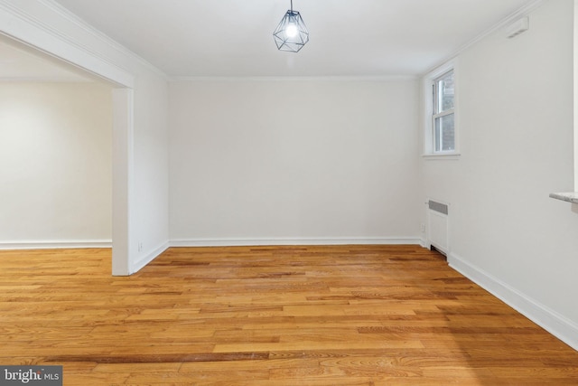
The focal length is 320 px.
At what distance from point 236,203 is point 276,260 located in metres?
1.22

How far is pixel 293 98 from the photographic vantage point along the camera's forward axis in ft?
16.0

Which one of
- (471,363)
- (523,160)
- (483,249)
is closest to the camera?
(471,363)

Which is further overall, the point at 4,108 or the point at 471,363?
the point at 4,108

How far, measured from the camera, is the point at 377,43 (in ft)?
11.4

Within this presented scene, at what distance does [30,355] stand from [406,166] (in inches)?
187

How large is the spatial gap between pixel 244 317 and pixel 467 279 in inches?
96.4

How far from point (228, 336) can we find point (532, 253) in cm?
250

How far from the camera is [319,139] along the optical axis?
491 cm

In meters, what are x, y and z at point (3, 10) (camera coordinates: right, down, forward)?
(-1.85, -1.18, 2.06)

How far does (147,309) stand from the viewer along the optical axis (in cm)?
282

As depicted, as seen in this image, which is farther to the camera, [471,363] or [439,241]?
[439,241]

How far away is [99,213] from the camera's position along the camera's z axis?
4.86 metres

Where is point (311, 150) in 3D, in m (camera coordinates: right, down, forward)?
(0.34, -0.65, 4.92)

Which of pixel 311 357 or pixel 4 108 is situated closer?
pixel 311 357

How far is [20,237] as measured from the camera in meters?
4.80

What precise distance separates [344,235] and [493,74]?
112 inches

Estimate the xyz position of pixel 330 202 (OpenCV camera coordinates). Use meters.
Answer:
(0.64, 0.15, 4.96)

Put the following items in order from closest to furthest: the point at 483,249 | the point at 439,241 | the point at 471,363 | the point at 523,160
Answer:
the point at 471,363 < the point at 523,160 < the point at 483,249 < the point at 439,241

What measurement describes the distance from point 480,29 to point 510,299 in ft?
8.37

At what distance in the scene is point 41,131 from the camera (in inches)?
188

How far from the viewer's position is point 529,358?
207 cm

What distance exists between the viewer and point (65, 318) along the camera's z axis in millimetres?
2654
